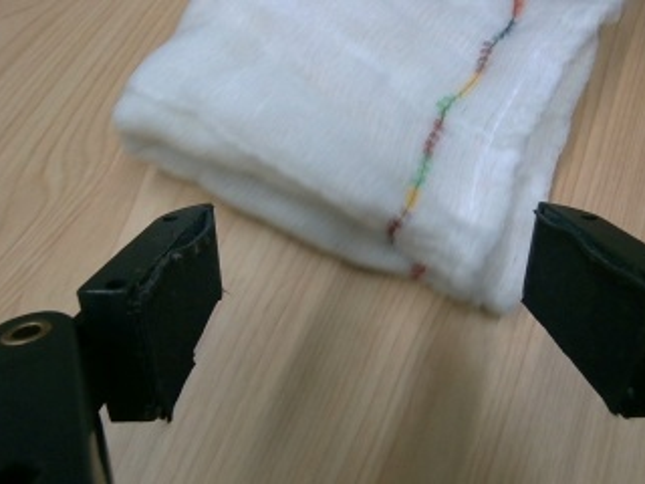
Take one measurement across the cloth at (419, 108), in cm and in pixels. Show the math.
Real span: about 12.7 cm
Edges: (180, 26), (558, 156)
Span in pixels = sqrt((558 - 180)^2 + (156 - 26)^2) = 400 px
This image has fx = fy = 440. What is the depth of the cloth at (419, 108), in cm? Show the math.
Distance = focal length * real span / span in pixels = 440 * 12.7 / 400 = 14.0 cm
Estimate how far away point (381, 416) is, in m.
0.120
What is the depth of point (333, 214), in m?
0.128
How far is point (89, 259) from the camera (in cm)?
14.3
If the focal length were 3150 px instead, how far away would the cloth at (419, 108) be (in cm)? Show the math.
Distance = focal length * real span / span in pixels = 3150 * 12.7 / 400 = 100.0 cm
